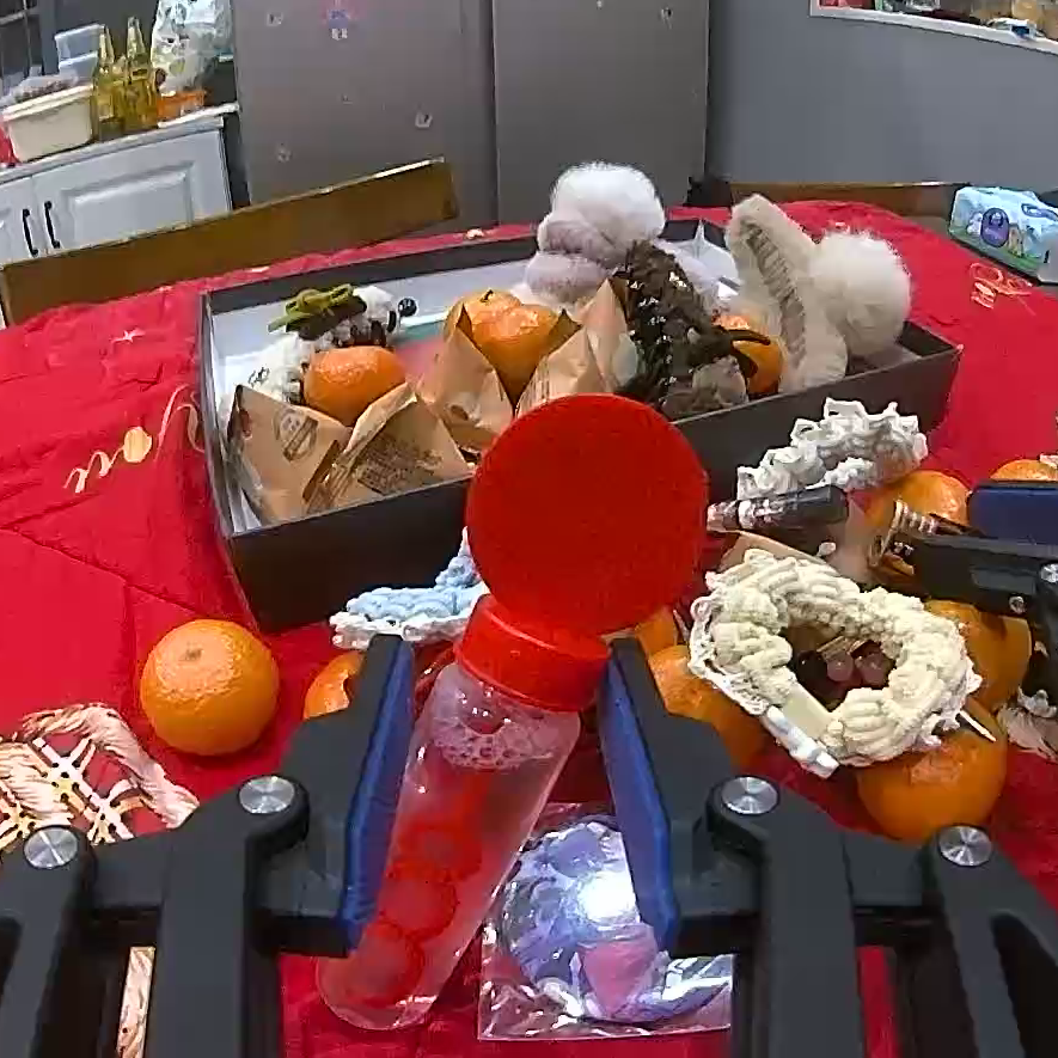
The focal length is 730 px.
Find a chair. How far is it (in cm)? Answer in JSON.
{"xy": [227, 239], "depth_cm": 70.3}
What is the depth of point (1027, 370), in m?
0.354
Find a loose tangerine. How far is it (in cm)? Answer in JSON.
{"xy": [209, 684], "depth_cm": 16.8}
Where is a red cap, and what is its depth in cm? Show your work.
Location: (589, 518)
Opposite edges: (568, 709), (596, 395)
Apparent span = √((596 − 568)² + (709 − 395)²) = 315 px
True span ≈ 4.7 cm
Distance = focal length × true span ÷ apparent span = 730 × 4.7 ÷ 315 = 10.9 cm
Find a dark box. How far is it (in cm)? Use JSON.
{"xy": [311, 568], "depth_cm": 20.5}
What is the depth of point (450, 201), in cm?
75.9
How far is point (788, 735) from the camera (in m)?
0.140
